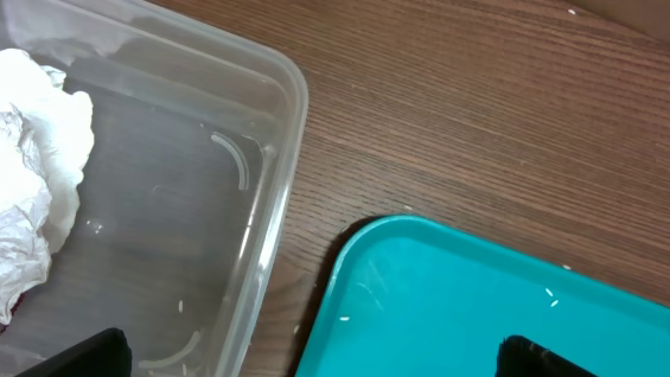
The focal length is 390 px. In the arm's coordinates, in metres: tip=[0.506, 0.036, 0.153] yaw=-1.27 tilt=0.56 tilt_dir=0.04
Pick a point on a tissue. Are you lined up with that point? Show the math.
Tissue: at (12, 125)
Spot straight below the gripper: (274, 286)
Offset right in the image ≈ -0.129 m
Offset up in the image ≈ 0.082 m
Image right, in the arm's axes = (cos(yaw), sin(yaw)) = (cos(-1.27), sin(-1.27)) = (0.296, -0.955)
Image up, in the arm's axes = (-sin(yaw), cos(yaw)) = (0.955, 0.296)
Move = offset right × image right + offset up × image up = -0.129 × (0.296, -0.955) + 0.082 × (0.955, 0.296) = (0.040, 0.147) m
Target = tip + move = (0.506, 0.036) + (0.040, 0.147) = (0.546, 0.183) m
Length of the move = √(0.040² + 0.147²) = 0.152 m
Lined up (within 0.02 m)? 0.152 ≥ 0.02, so no
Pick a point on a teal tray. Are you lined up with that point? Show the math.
Teal tray: at (434, 292)
Spot straight below the gripper: (274, 286)
Offset right in the image ≈ 0.109 m
Offset up in the image ≈ -0.004 m
Image right, in the arm's axes = (cos(yaw), sin(yaw)) = (cos(-1.27), sin(-1.27)) = (0.296, -0.955)
Image up, in the arm's axes = (-sin(yaw), cos(yaw)) = (0.955, 0.296)
Move = offset right × image right + offset up × image up = 0.109 × (0.296, -0.955) + (-0.004) × (0.955, 0.296) = (0.028, -0.105) m
Target = tip + move = (0.506, 0.036) + (0.028, -0.105) = (0.534, -0.069) m
Length of the move = √(0.028² + (-0.105)²) = 0.109 m
Lined up (within 0.02 m)? 0.109 ≥ 0.02, so no
